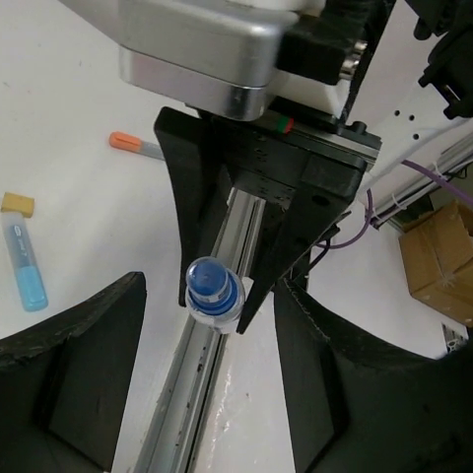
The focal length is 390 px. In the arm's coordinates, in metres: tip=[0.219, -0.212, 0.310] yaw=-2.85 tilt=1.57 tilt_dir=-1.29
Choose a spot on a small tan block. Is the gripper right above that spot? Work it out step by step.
Small tan block: pixel (17, 204)
Where the gripper would land: (47, 435)
Gap right in the picture ≈ -0.101 m
Gap up in the picture ≈ 0.228 m
Picture right, in the arm's axes = (cos(yaw), sin(yaw)) = (cos(-2.85), sin(-2.85)) = (-0.958, -0.287)
Picture up, in the arm's axes = (-sin(yaw), cos(yaw)) = (0.287, -0.958)
Move = gap right × picture right + gap up × picture up = -0.101 × (-0.958, -0.287) + 0.228 × (0.287, -0.958) = (0.162, -0.189) m
Goal = tip + move = (0.219, -0.212) + (0.162, -0.189) = (0.381, -0.401) m
Distance to move = √(0.162² + (-0.189)²) = 0.249 m
Lined up (within 0.02 m)? 0.249 ≥ 0.02, so no
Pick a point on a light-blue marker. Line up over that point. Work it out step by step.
Light-blue marker: pixel (27, 269)
Where the gripper would land: (47, 435)
Gap right in the picture ≈ -0.065 m
Gap up in the picture ≈ 0.148 m
Picture right, in the arm's axes = (cos(yaw), sin(yaw)) = (cos(-2.85), sin(-2.85)) = (-0.958, -0.287)
Picture up, in the arm's axes = (-sin(yaw), cos(yaw)) = (0.287, -0.958)
Move = gap right × picture right + gap up × picture up = -0.065 × (-0.958, -0.287) + 0.148 × (0.287, -0.958) = (0.105, -0.123) m
Goal = tip + move = (0.219, -0.212) + (0.105, -0.123) = (0.324, -0.335) m
Distance to move = √(0.105² + (-0.123)²) = 0.162 m
Already lined up (within 0.02 m)? 0.162 ≥ 0.02, so no
